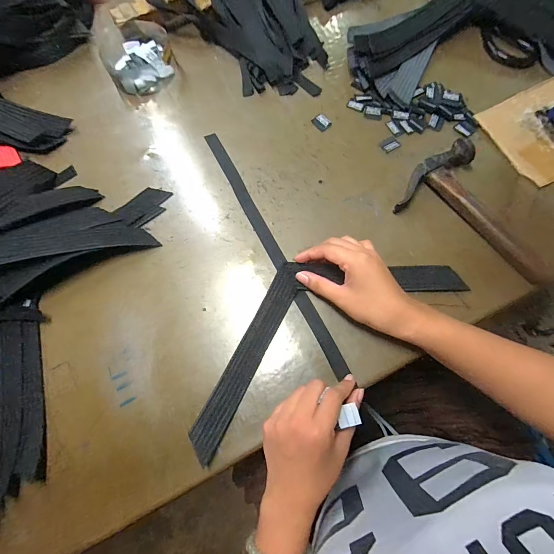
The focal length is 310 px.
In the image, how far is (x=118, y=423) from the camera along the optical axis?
13.23 inches

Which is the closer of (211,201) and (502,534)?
(502,534)

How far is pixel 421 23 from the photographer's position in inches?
17.87

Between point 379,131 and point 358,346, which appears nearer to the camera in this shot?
point 358,346

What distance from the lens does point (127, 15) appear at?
458mm

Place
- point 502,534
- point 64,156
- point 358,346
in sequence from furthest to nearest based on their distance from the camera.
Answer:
1. point 64,156
2. point 358,346
3. point 502,534

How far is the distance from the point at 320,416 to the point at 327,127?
0.367 metres

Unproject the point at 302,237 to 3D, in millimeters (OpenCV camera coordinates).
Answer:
(32, -49, 389)

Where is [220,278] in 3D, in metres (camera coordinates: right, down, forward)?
(-0.067, 0.002, 0.376)

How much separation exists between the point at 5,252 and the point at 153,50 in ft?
1.166

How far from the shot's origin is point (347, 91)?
45.2 centimetres

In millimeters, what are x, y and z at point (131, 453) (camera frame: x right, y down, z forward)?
(-151, 184, 327)

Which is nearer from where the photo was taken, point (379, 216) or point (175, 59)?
point (379, 216)

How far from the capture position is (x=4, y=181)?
0.400 metres

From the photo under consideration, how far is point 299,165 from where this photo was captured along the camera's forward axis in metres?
0.418

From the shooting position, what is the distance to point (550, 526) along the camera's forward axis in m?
0.184

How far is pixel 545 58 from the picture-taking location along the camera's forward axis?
452 mm

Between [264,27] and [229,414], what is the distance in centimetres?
53.0

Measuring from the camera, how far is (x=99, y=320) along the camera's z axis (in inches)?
14.34

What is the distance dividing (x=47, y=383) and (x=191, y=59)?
0.487m

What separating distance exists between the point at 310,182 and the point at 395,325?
21.4cm

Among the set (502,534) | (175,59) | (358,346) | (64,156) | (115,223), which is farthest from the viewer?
(175,59)

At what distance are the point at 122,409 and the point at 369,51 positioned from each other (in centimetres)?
55.9
